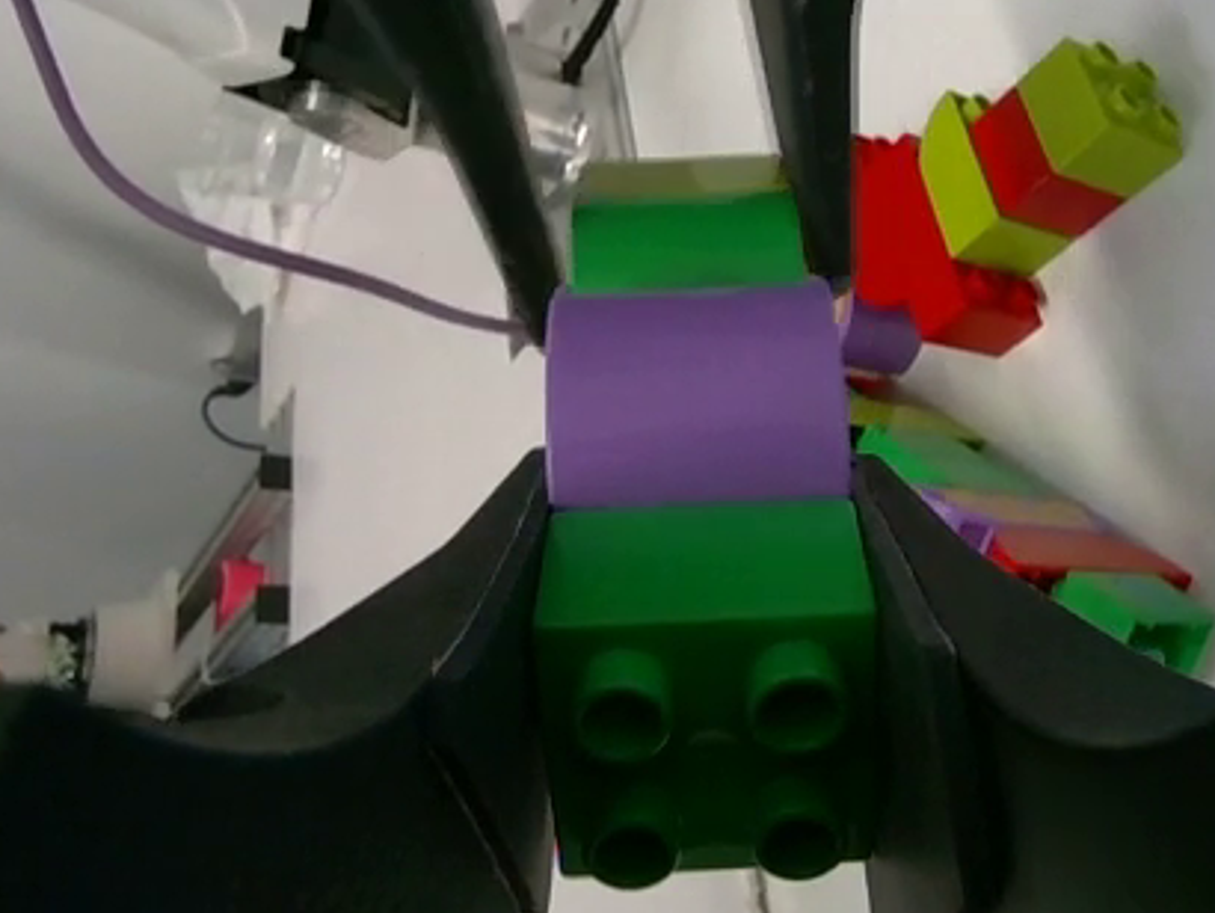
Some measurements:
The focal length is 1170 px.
- Switching sharp focus from the green brick seen at <703, 632> to the lime brick seen at <1106, 123>, should the focus distance move nearer or farther?
- farther
- If the image were mistakenly rotated a full 360 degrees, which side of centre would the lime brick seen at <1106, 123> land on, right or left?
- right
- Which side of the green brick seen at <703, 632>, left or right in the image, would need padding to protect it from a sideways knock against the lime brick seen at <1106, 123>?
- right
- If you spun the picture half a turn, which of the lime brick seen at <1106, 123> or the green brick seen at <703, 632> would sit lower in the frame?
- the lime brick
- If the lime brick seen at <1106, 123> were put where the green brick seen at <703, 632> is and the green brick seen at <703, 632> where the lime brick seen at <1106, 123> is, would the green brick seen at <703, 632> be moving toward the camera?
- no
